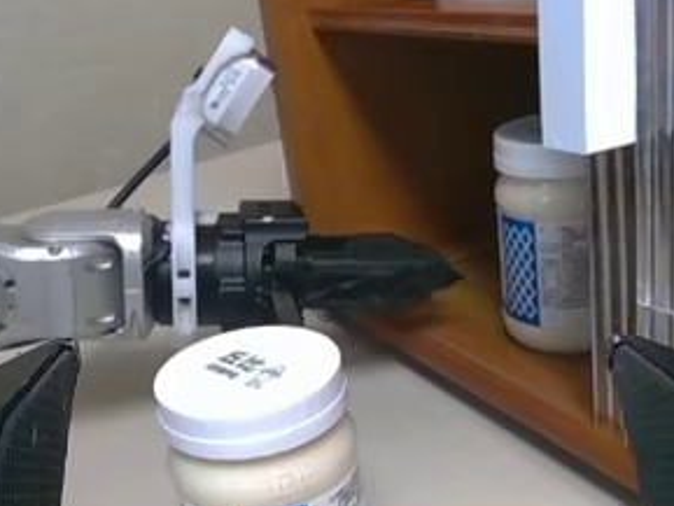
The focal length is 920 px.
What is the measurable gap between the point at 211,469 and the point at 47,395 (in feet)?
0.56

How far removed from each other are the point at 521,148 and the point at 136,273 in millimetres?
162

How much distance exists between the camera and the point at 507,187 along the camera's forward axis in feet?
1.21

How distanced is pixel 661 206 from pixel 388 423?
16.8cm

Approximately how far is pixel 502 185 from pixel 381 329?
0.11m

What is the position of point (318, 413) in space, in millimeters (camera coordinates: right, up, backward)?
(-5, -45, -259)

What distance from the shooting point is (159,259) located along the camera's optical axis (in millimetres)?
388

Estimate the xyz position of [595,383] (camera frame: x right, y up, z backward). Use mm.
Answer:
(90, -46, -326)

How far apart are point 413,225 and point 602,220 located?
19.5cm

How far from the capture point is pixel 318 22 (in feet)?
1.39

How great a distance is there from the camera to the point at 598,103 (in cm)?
27.0

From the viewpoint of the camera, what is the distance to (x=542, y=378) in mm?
365

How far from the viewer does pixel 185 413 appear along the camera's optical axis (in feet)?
0.84

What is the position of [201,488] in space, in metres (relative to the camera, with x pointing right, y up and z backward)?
(-0.039, -0.068, -0.260)

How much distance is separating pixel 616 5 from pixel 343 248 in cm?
16.6

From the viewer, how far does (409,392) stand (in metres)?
0.42

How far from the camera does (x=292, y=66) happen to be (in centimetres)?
44.1

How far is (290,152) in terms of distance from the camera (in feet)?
1.53
